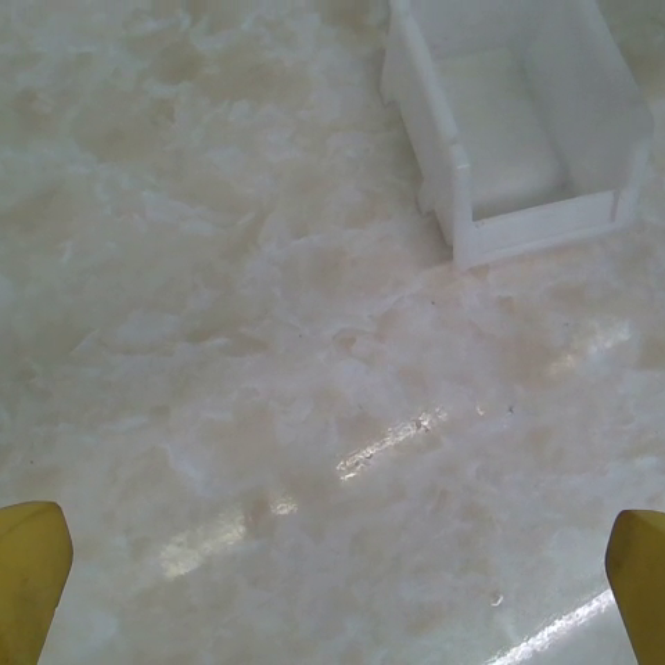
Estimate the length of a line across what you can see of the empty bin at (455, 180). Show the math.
Actual size ≈ 13.6 cm
Edge pixels: (409, 139), (636, 83)
Size in pixels = √((636 - 409)² + (139 - 83)²) = 234 px
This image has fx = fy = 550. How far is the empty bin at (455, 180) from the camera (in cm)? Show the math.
Depth = focal length × actual size / size in pixels = 550 × 13.6 / 234 = 32.0 cm
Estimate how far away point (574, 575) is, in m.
0.32
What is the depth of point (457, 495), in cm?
32.6
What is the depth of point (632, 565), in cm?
8.8
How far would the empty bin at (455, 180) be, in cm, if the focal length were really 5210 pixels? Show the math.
Depth = focal length × actual size / size in pixels = 5210 × 13.6 / 234 = 302.8 cm
